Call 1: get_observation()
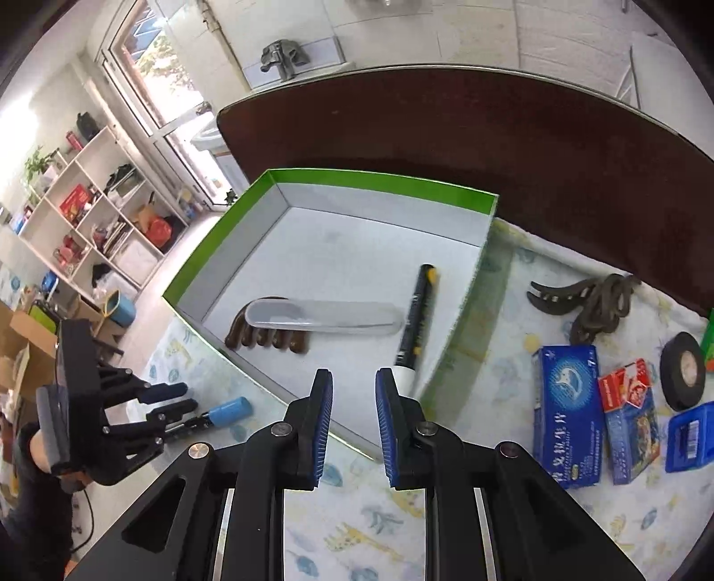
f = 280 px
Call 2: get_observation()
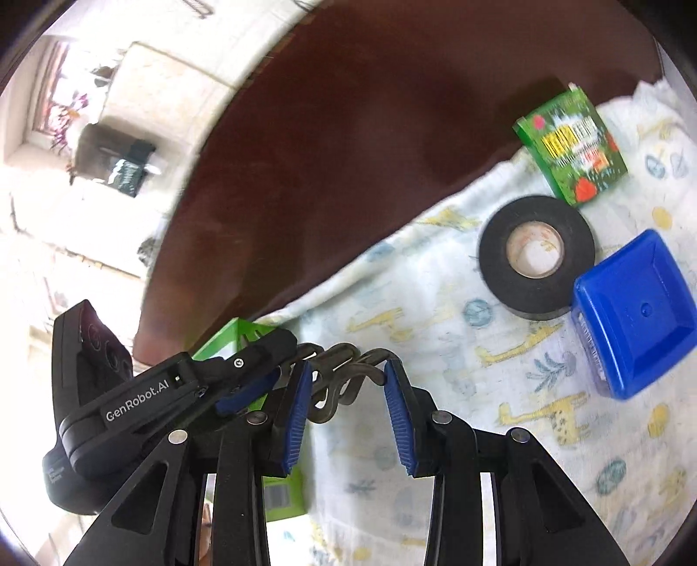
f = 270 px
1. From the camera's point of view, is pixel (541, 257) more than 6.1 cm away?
yes
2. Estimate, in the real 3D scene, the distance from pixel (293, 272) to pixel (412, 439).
17.2 cm
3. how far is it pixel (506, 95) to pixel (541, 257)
9.7 cm
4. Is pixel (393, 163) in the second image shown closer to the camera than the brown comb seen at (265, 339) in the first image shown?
yes
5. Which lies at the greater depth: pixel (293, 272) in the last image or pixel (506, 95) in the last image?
pixel (293, 272) in the last image
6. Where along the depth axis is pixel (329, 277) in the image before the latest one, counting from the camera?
27.2 cm
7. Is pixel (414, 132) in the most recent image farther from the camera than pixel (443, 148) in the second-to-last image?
no
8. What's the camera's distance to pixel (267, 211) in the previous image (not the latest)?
32.3 cm
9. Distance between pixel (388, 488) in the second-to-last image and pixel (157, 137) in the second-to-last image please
213.7 cm
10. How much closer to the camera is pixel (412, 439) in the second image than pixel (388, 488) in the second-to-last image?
9.1 cm
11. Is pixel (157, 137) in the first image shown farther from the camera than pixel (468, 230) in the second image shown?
yes
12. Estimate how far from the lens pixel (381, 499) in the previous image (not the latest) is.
15.8 cm
